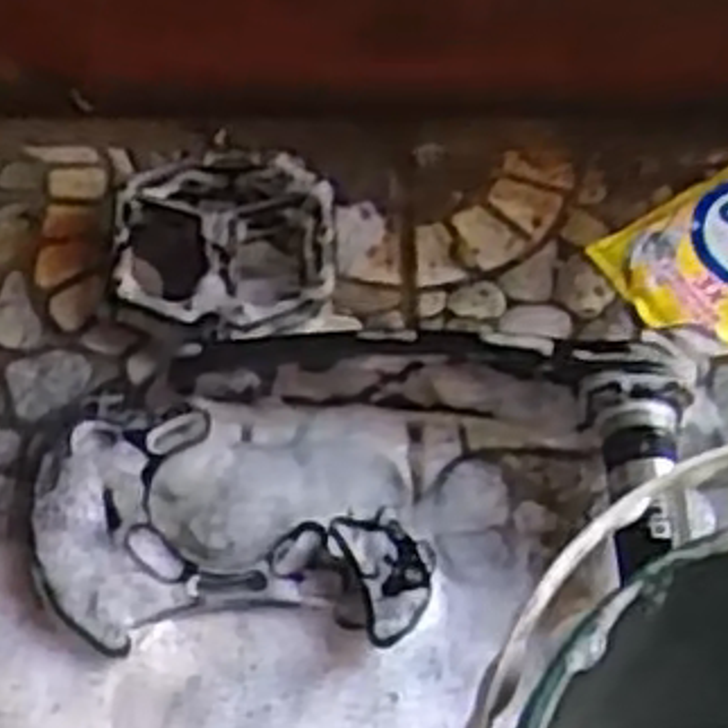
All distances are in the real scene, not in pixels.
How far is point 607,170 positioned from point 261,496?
23.6cm

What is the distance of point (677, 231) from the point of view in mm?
636

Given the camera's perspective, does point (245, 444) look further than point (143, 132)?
No

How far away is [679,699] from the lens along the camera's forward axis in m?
0.452

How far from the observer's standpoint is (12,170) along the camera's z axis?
2.191ft

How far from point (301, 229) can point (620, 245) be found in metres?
0.144

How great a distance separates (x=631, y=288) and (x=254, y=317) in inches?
6.65

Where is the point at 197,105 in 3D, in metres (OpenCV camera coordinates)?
(-0.083, -0.128, 0.696)

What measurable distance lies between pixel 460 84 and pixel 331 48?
65mm

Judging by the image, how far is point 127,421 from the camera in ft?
1.896

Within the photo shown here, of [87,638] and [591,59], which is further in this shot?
[591,59]

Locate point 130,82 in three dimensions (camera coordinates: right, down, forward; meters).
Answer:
(-0.115, -0.138, 0.689)

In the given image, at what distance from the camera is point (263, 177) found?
64.5cm

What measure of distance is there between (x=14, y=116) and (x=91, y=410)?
0.189 m

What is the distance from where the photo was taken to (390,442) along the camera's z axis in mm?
592

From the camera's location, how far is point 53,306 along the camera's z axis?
0.623 metres

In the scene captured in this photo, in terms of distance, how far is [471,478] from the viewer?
23.03 inches

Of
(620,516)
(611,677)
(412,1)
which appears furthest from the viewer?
(412,1)

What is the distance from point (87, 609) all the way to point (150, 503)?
0.187 feet

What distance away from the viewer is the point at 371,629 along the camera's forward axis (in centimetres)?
52.0

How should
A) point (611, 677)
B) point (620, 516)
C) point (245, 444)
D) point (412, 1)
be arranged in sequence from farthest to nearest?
point (412, 1), point (245, 444), point (611, 677), point (620, 516)

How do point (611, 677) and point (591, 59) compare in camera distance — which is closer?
point (611, 677)

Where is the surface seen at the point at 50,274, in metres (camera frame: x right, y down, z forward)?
(-0.142, -0.041, 0.633)
